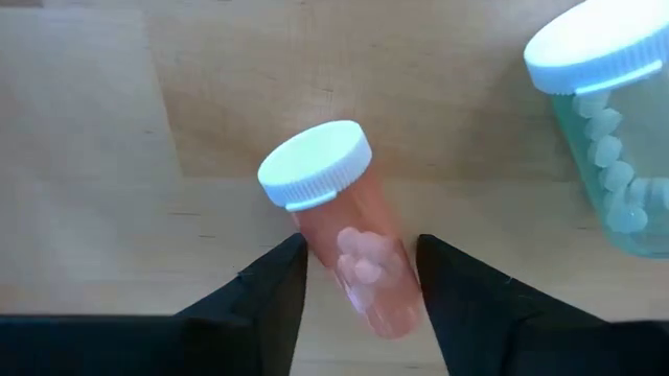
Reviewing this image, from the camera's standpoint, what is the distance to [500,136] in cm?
9.4

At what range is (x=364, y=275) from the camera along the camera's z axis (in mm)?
92

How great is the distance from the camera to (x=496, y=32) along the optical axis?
81 millimetres

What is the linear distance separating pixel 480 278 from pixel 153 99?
9.6cm

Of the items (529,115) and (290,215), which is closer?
(529,115)

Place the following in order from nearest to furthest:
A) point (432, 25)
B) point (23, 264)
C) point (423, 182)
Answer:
point (432, 25) < point (423, 182) < point (23, 264)

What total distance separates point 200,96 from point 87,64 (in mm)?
31

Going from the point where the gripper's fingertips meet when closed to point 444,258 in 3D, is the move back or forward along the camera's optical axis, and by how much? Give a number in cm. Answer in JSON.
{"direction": "back", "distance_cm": 2.4}

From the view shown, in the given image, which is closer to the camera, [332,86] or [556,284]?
[332,86]

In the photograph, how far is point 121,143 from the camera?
10.2 centimetres

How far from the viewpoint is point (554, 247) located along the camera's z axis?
0.372 ft

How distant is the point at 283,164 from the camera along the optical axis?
0.278 feet

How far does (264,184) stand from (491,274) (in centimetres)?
5.7

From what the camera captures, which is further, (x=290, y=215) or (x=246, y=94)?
(x=290, y=215)

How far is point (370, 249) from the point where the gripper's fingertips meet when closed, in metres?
0.020

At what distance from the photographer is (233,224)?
0.116m

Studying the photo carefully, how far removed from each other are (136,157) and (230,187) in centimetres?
3.0

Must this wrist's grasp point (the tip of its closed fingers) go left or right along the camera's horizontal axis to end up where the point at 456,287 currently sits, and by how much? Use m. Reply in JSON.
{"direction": "right", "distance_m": 0.018}

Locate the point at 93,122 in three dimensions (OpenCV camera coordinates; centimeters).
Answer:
(-7.2, -2.0, 9.9)

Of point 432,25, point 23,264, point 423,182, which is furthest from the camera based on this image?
point 23,264

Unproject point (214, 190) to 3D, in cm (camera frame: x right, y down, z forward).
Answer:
(-3.9, 0.0, 10.9)

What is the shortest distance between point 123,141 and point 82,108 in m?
0.014

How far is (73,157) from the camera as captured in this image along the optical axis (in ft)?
0.346

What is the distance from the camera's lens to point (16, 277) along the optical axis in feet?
0.456

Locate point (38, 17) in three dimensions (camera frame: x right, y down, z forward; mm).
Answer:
(-75, -44, 85)

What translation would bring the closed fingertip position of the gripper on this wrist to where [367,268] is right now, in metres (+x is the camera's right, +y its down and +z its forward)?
(-0.002, 0.002, -0.018)

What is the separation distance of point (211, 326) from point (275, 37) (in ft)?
0.230
